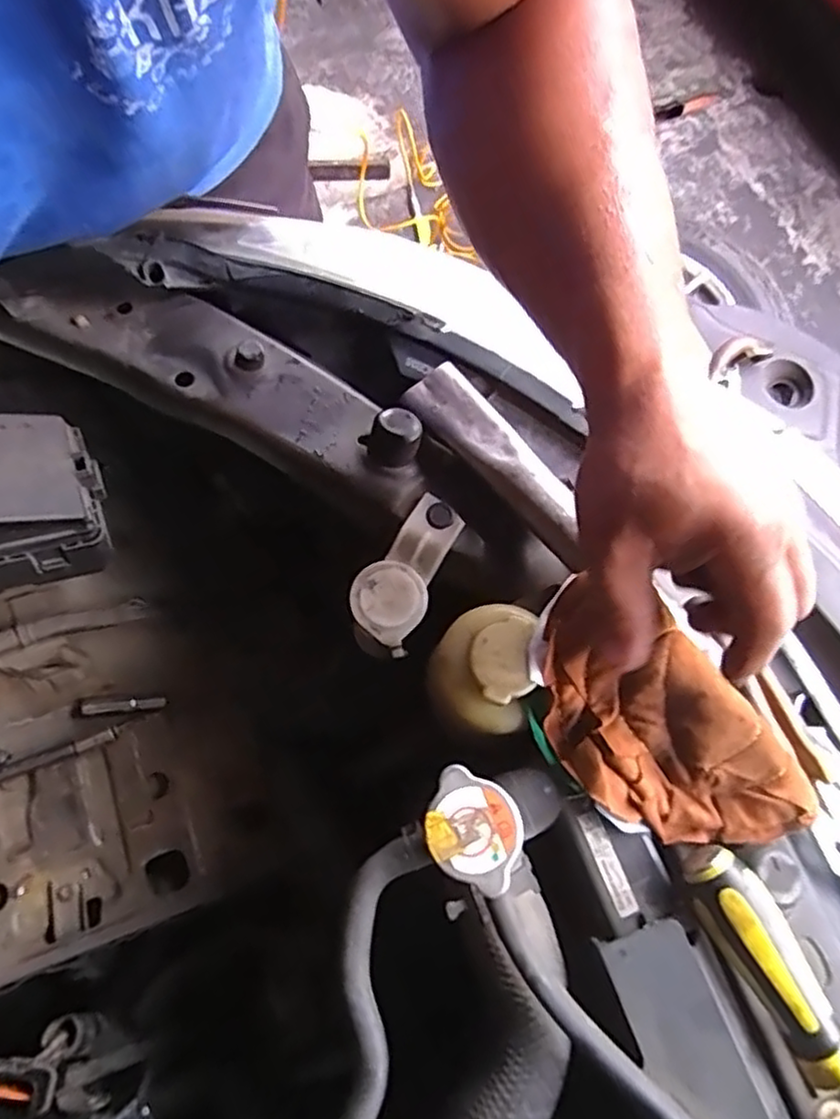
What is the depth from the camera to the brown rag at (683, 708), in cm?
34.3
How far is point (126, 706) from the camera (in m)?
0.537
